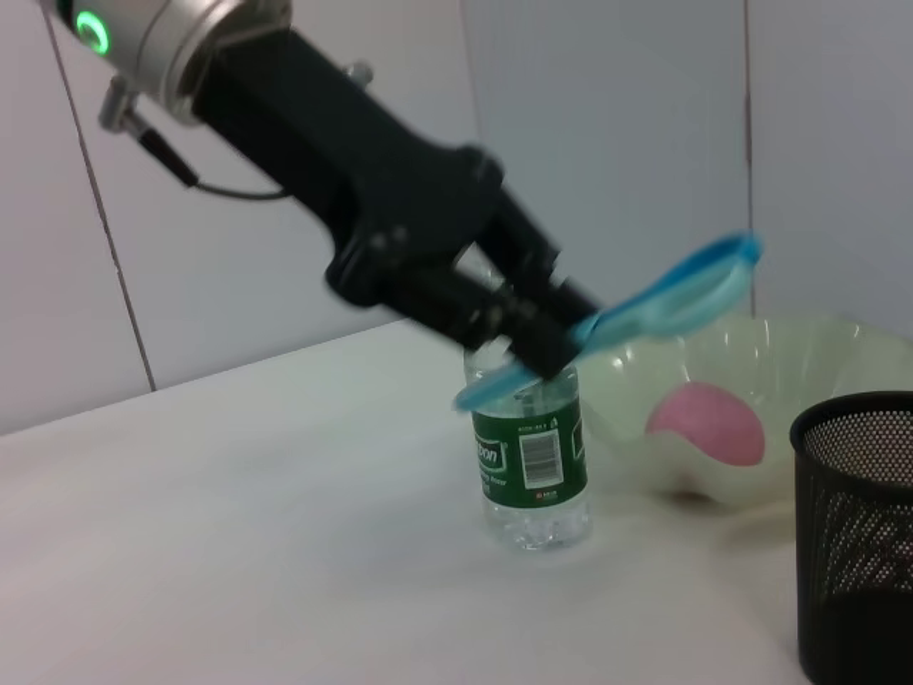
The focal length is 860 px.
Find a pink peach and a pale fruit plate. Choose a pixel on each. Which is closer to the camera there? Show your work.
Pink peach: pixel (706, 425), depth ≈ 47.7 cm
Pale fruit plate: pixel (806, 364), depth ≈ 57.5 cm
Compare the depths: 47.7 < 57.5
Answer: pink peach
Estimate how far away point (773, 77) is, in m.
0.57
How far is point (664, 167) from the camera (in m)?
0.69
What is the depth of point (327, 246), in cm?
89.5
